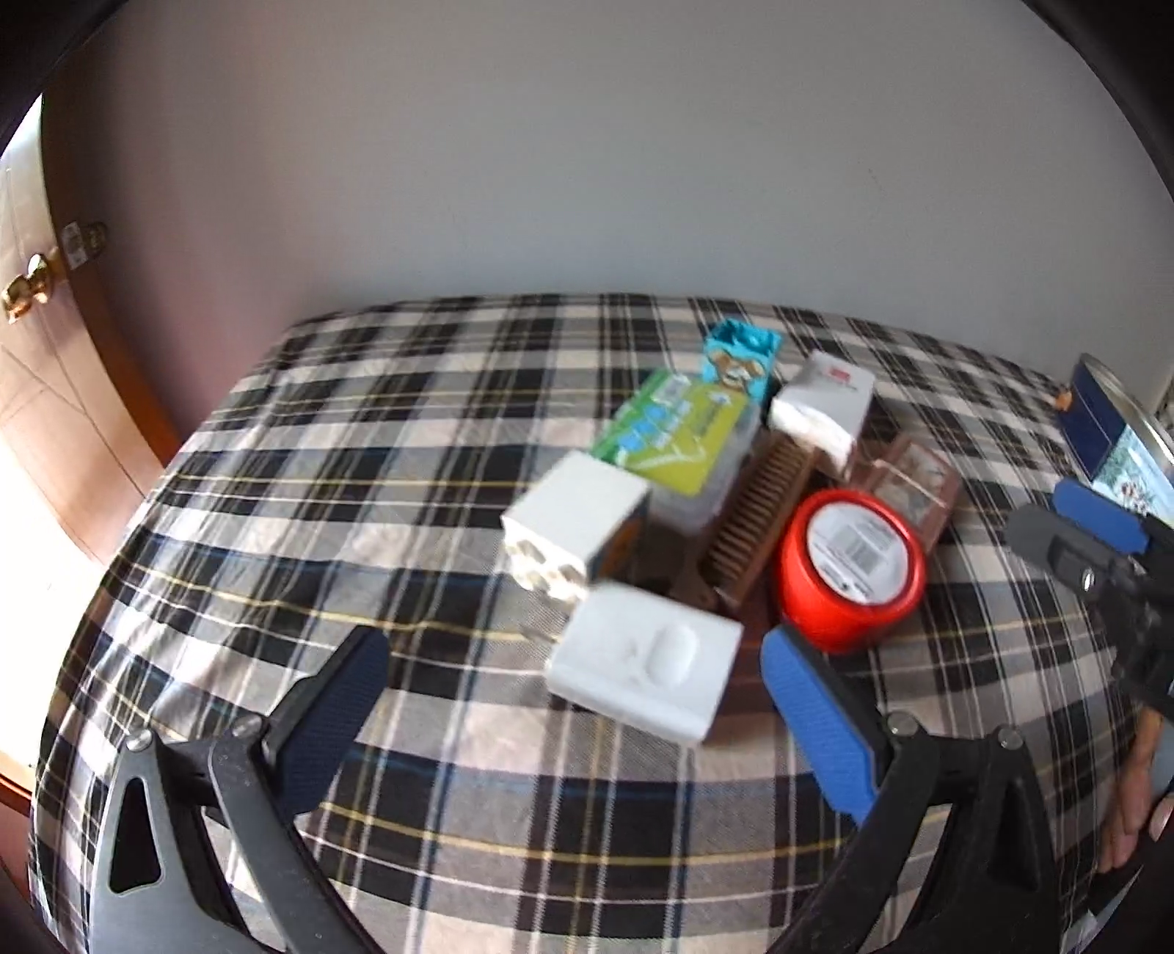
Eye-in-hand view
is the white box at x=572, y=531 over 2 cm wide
Yes
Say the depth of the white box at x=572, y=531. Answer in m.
0.132 m
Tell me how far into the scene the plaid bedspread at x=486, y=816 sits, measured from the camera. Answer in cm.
10.2 cm
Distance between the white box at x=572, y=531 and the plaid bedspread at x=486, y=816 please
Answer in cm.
8.8 cm
